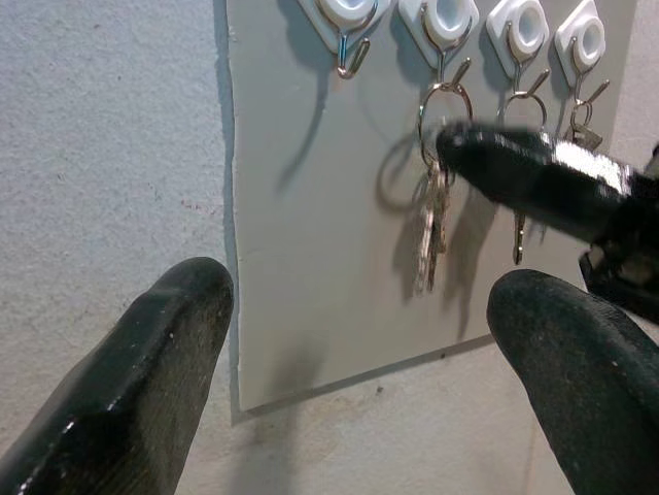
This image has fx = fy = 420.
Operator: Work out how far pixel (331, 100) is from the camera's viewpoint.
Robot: 20.2 cm
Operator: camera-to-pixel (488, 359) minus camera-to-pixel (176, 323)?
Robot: 25.5 cm
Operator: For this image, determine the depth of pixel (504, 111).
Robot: 25.7 cm
